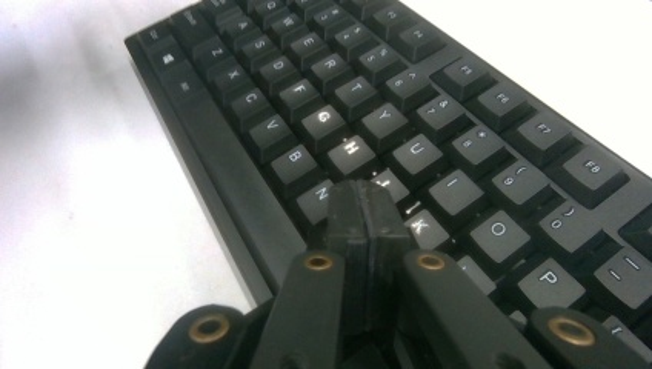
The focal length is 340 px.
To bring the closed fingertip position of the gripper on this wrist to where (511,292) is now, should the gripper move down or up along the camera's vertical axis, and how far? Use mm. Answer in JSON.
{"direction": "down", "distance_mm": 25}

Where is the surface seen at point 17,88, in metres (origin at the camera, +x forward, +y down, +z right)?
(0.191, -0.055, -0.176)

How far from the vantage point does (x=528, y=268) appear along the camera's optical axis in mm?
97

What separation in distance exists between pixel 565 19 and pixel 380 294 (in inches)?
7.53

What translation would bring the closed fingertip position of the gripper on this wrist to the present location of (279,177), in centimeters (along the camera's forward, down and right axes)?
(1.0, -0.9, -2.6)

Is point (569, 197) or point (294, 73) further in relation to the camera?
point (294, 73)

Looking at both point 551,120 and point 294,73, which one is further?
point 294,73

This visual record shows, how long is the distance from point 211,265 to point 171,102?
7.7 cm

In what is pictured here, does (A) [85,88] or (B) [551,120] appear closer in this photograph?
(B) [551,120]

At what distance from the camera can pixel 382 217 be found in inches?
3.13

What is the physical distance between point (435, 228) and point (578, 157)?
5.5cm

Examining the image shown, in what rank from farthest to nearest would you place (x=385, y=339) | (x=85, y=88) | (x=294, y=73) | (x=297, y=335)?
1. (x=85, y=88)
2. (x=294, y=73)
3. (x=385, y=339)
4. (x=297, y=335)

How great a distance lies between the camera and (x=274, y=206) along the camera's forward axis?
0.118 metres

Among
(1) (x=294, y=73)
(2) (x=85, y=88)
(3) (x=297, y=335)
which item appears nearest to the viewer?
(3) (x=297, y=335)

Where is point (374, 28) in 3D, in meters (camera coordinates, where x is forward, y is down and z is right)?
(0.158, -0.074, 0.023)

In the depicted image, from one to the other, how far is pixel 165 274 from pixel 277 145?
0.066 m

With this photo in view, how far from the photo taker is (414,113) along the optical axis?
12.9cm

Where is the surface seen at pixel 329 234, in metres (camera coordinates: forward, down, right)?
(0.074, 0.011, 0.001)

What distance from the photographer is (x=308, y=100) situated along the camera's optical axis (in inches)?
5.41

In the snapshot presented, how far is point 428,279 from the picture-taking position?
0.205 feet

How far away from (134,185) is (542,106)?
17.2 centimetres

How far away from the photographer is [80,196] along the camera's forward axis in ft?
0.494

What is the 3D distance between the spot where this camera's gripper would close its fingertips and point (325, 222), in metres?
0.011

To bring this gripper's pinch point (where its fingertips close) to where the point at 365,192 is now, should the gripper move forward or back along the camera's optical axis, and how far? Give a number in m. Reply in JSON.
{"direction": "back", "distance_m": 0.021}

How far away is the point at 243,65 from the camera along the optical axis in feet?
0.519

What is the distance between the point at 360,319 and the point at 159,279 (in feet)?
0.290

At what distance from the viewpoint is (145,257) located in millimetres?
133
